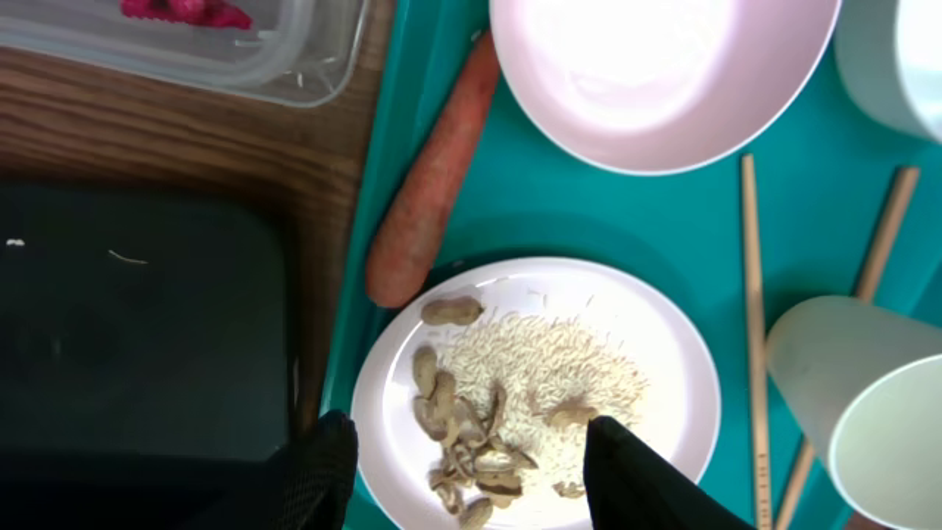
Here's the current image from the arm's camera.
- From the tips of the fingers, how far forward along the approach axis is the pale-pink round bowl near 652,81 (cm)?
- 14.8 cm
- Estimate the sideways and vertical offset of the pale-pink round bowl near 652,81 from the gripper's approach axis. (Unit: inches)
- 3.1 in right, 2.1 in up
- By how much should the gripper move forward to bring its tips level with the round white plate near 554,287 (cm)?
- 12.9 cm
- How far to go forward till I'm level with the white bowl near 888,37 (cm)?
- 11.4 cm
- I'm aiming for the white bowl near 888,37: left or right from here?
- right
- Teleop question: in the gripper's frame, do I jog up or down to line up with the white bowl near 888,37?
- up
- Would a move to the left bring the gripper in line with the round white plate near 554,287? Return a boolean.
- false
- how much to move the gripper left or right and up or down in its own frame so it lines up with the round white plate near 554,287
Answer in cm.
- 3.9 cm right, 3.7 cm down
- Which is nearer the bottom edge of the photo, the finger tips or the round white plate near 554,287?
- the finger tips
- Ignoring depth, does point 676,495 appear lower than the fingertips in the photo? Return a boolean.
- true
